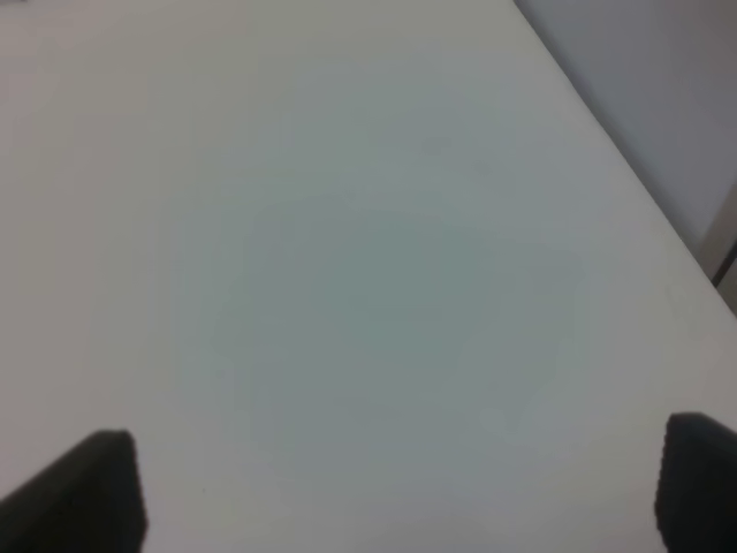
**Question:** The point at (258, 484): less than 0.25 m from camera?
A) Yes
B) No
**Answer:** B)

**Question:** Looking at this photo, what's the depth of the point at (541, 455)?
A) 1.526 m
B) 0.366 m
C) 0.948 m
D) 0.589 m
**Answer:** B)

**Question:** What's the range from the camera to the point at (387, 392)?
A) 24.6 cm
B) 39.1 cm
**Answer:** B)

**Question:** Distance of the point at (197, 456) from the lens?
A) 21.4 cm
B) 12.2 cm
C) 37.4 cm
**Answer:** C)

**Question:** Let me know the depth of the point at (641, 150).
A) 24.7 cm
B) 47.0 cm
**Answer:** B)

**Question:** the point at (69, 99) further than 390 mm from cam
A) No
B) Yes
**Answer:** B)

